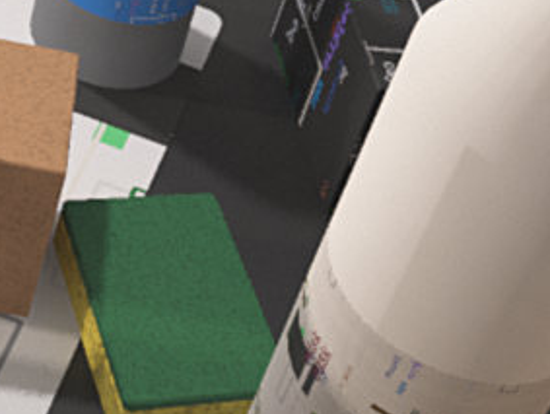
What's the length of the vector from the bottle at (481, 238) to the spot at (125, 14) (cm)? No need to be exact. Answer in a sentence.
It comes to 33cm.
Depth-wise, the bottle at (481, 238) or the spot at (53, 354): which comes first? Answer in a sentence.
The bottle at (481, 238) is in front.
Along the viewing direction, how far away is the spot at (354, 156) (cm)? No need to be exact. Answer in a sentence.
The depth is 72cm.
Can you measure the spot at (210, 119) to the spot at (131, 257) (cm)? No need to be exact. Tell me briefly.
About 13cm, straight-line.
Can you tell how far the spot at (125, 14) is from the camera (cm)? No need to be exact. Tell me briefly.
Around 73cm.
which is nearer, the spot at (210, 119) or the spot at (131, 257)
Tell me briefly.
The spot at (131, 257).
